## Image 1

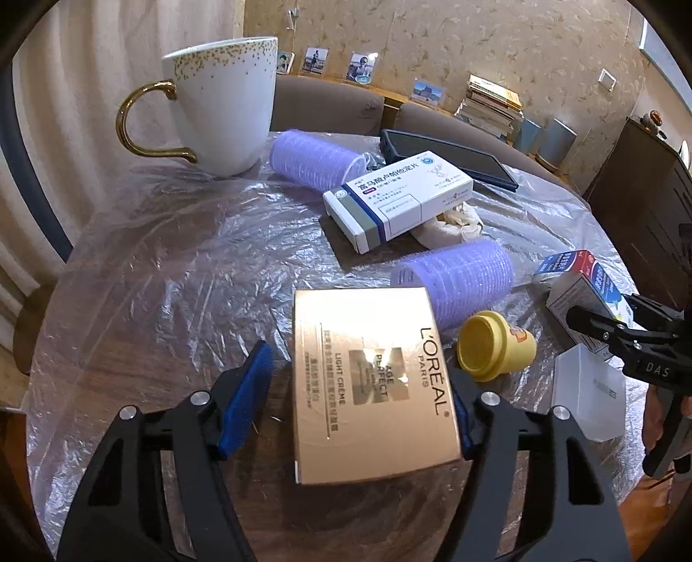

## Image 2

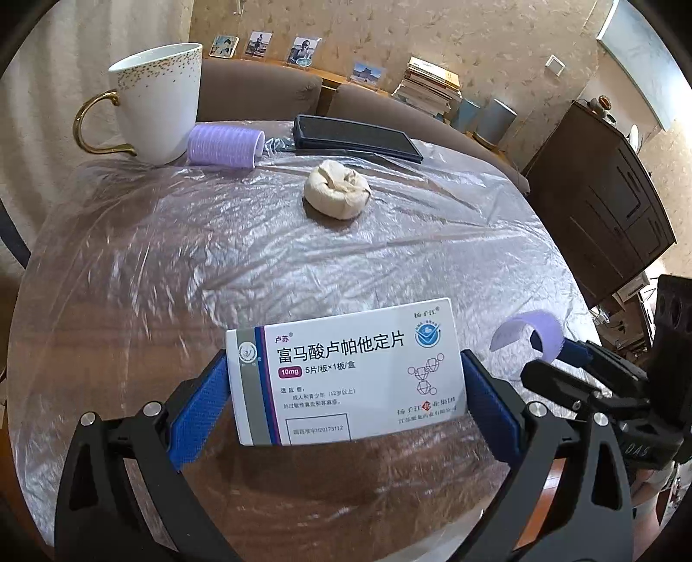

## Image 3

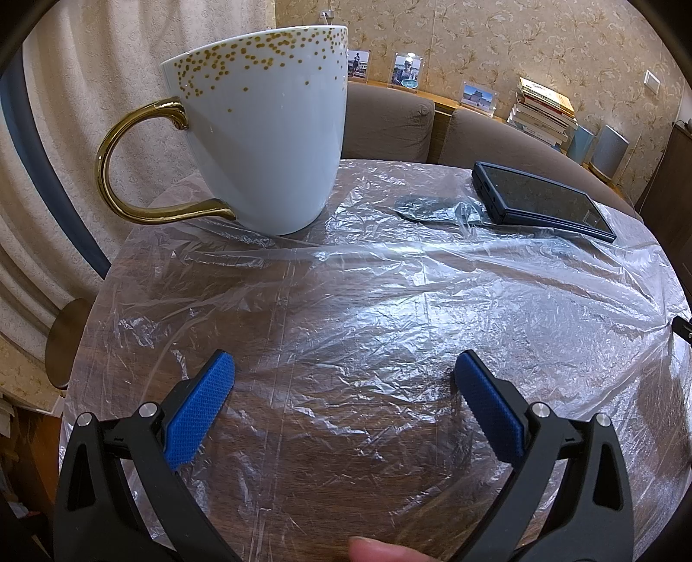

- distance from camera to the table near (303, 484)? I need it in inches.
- 3.3 inches
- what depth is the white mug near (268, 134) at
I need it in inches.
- 3.7 inches
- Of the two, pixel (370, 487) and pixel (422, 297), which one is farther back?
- pixel (422, 297)
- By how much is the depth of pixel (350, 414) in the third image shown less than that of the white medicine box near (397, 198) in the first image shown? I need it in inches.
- 2.3 inches
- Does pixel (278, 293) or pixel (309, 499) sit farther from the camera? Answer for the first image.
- pixel (278, 293)
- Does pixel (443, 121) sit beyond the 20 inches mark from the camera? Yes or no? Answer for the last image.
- yes
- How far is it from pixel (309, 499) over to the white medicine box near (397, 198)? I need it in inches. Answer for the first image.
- 6.8 inches
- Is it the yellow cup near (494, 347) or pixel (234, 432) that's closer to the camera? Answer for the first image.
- pixel (234, 432)
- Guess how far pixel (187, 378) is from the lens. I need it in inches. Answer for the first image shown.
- 4.4 inches
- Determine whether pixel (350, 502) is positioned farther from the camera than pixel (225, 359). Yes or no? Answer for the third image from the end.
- no
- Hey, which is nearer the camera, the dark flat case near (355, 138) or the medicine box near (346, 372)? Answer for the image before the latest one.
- the medicine box
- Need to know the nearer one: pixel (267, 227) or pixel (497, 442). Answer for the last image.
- pixel (497, 442)
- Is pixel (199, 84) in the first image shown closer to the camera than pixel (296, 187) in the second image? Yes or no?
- yes
